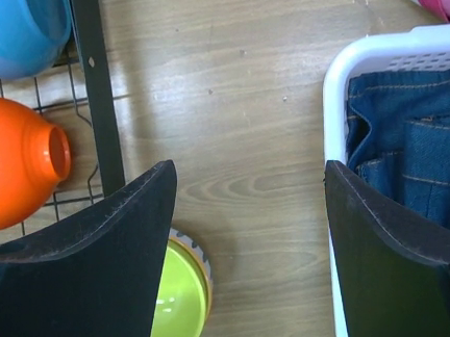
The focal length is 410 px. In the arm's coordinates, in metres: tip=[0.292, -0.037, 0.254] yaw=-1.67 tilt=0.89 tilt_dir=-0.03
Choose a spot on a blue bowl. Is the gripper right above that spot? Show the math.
Blue bowl: at (6, 2)
Going straight down, the gripper lands at: (281, 141)
Offset right in the picture: about -0.195 m
Offset up in the picture: about 0.109 m
Picture right, in the arm's axes = (cos(yaw), sin(yaw)) = (cos(-1.67), sin(-1.67)) = (-0.099, -0.995)
Picture up, in the arm's axes = (-sin(yaw), cos(yaw)) = (0.995, -0.099)
Move = offset right * picture right + offset up * picture up = -0.195 * (-0.099, -0.995) + 0.109 * (0.995, -0.099) = (0.128, 0.183) m
New position = tip + move = (0.292, -0.037) + (0.128, 0.183) = (0.420, 0.146) m
Length of the move = sqrt(0.128^2 + 0.183^2) = 0.223 m
Lined up (within 0.02 m)? 0.223 >= 0.02, so no
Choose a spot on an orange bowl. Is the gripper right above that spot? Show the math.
Orange bowl: at (8, 156)
Going straight down, the gripper lands at: (281, 141)
Offset right in the picture: about -0.201 m
Offset up in the picture: about -0.005 m
Picture right, in the arm's axes = (cos(yaw), sin(yaw)) = (cos(-1.67), sin(-1.67)) = (-0.099, -0.995)
Picture up, in the arm's axes = (-sin(yaw), cos(yaw)) = (0.995, -0.099)
Move = offset right * picture right + offset up * picture up = -0.201 * (-0.099, -0.995) + (-0.005) * (0.995, -0.099) = (0.015, 0.200) m
New position = tip + move = (0.292, -0.037) + (0.015, 0.200) = (0.307, 0.163) m
Length of the move = sqrt(0.015^2 + 0.200^2) = 0.201 m
Lined up (within 0.02 m)? 0.201 >= 0.02, so no
